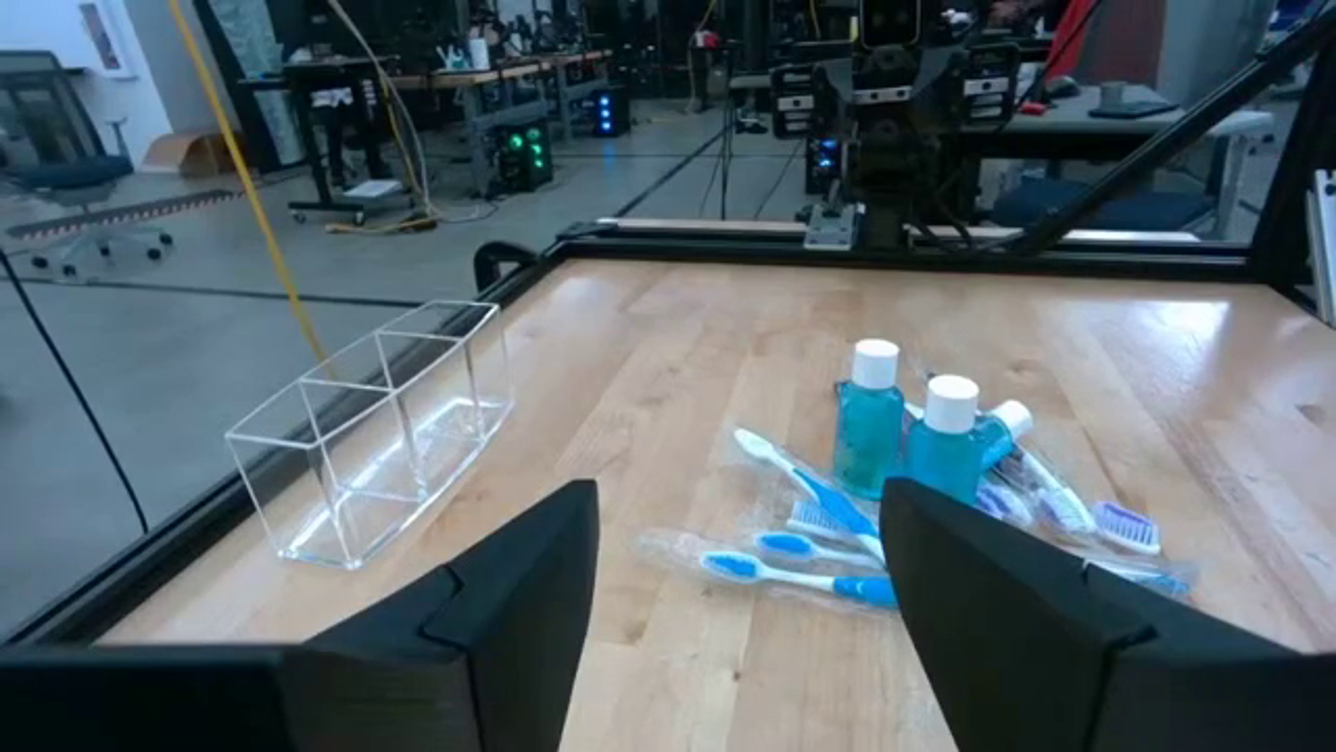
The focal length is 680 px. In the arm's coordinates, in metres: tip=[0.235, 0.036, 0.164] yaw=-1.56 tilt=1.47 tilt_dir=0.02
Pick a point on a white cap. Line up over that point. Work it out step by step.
White cap: pixel (952, 393)
Spot straight below the gripper: below the image
Offset right in the image ≈ 0.114 m
Offset up in the image ≈ 0.190 m
Image right, in the arm's axes = (cos(yaw), sin(yaw)) = (cos(-1.56), sin(-1.56)) = (0.011, -1.000)
Image up, in the arm's axes = (-sin(yaw), cos(yaw)) = (1.000, 0.011)
Move = offset right · image right + offset up · image up = 0.114 · (0.011, -1.000) + 0.190 · (1.000, 0.011) = (0.191, -0.112) m
Goal = tip + move = (0.235, 0.036) + (0.191, -0.112) = (0.426, -0.076) m
Length of the move = √(0.191² + (-0.112)²) = 0.221 m
Lined up already (within 0.02 m)? 0.221 ≥ 0.02, so no
